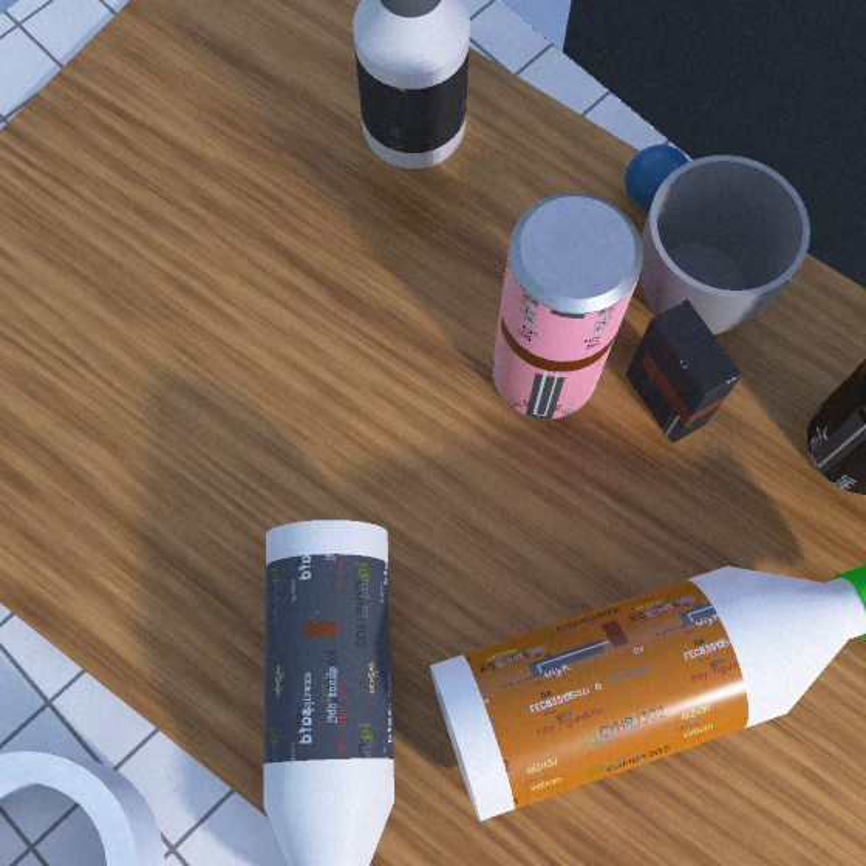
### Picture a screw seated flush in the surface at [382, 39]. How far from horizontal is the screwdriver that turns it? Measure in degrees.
33

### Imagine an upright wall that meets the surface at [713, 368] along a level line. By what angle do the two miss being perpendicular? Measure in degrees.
0

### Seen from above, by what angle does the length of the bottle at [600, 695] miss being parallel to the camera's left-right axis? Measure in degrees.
18

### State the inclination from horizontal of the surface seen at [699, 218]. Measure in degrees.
77

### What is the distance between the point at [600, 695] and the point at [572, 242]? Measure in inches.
7.1

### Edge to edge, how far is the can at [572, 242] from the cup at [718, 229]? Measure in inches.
1.1

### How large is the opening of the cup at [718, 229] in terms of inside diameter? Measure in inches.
2.6

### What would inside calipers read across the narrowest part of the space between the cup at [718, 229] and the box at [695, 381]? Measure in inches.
0.2

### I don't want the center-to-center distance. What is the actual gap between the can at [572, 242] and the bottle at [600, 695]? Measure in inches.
3.8

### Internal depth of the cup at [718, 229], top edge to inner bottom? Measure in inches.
2.5

